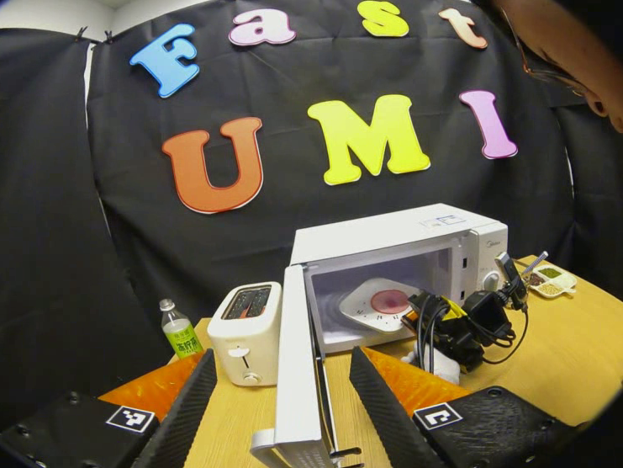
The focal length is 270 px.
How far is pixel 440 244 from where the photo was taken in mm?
420

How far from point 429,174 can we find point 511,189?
34.7 centimetres

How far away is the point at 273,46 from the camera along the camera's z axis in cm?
65.8

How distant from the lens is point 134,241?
0.70 meters

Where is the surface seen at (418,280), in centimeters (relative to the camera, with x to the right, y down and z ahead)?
(25.0, 12.2, 58.4)

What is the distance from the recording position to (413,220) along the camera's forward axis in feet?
1.86

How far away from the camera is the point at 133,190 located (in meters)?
0.67

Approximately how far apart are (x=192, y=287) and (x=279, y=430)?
0.73m

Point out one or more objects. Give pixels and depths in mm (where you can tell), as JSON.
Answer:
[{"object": "white toaster", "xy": [248, 331], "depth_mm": 381}, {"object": "small bottle", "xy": [181, 331], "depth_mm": 421}, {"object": "microwave oven", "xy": [397, 264]}, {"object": "wooden table", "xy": [586, 352]}, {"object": "divided dish", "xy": [548, 278]}]

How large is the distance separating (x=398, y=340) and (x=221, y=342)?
1.113 feet

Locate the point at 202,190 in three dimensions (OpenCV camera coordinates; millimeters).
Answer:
(-308, -141, 708)

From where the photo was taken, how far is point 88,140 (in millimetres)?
603

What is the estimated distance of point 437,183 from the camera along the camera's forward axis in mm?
756

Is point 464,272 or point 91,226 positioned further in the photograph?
point 91,226

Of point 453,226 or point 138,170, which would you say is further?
point 138,170

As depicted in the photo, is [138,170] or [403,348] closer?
[403,348]

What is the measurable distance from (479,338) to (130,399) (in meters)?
0.37

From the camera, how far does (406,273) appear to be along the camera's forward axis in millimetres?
605
